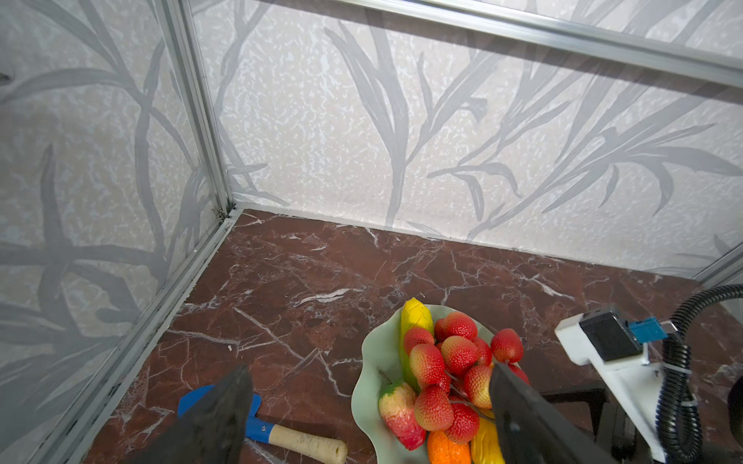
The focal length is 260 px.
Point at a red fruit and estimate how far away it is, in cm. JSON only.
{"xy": [507, 347], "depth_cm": 30.4}
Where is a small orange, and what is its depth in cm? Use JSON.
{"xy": [450, 448], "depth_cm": 29.0}
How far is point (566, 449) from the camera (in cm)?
5.9
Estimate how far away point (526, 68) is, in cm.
42.9
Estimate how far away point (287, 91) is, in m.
0.47
